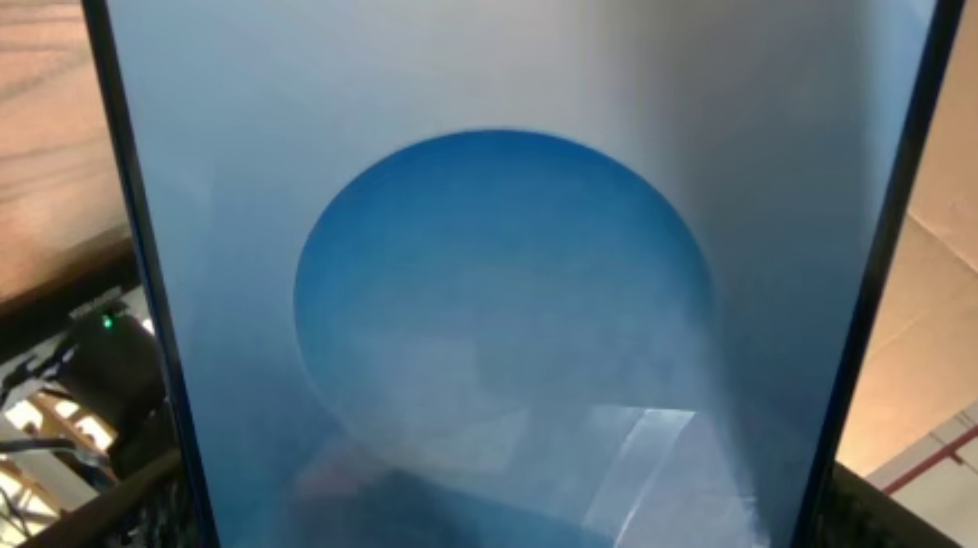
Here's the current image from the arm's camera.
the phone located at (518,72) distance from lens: 7 cm
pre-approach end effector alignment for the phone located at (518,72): 0 cm right; 6 cm up
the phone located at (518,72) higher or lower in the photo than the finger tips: higher
